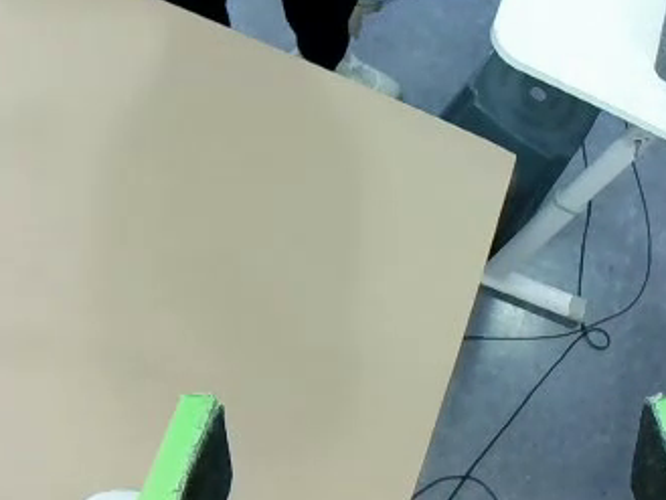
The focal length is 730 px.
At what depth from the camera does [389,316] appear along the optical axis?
0.731m

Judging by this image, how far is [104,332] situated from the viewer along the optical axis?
0.676m

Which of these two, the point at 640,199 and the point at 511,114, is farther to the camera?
the point at 640,199

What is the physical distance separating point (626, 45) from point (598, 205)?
0.995 meters

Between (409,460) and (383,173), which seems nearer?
(409,460)

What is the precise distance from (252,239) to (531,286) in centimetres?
109.0

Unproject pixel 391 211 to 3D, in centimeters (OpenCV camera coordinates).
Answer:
(6.2, -4.0, 77.2)

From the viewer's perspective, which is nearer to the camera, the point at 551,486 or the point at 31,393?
the point at 31,393

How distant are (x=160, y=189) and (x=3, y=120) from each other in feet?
0.648

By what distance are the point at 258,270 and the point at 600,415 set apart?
1232mm

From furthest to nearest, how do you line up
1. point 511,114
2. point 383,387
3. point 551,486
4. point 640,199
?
point 640,199
point 551,486
point 511,114
point 383,387

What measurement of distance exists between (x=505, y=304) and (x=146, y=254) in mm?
1174

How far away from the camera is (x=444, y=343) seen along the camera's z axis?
0.731 meters

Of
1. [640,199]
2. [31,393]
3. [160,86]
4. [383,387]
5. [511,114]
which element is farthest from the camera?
[640,199]

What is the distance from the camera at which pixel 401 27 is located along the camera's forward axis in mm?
1959

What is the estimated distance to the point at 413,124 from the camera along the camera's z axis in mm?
815

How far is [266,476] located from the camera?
0.656 meters

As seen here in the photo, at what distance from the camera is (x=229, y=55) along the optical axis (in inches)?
31.71

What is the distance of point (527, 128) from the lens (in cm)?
139.8

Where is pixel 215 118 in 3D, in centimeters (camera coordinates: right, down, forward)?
(-12.8, -13.9, 77.5)

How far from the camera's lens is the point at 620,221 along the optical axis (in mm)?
1855

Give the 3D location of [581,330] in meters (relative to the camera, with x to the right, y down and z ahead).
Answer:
(0.608, 0.206, 1.727)

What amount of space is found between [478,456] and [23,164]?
1.208 metres
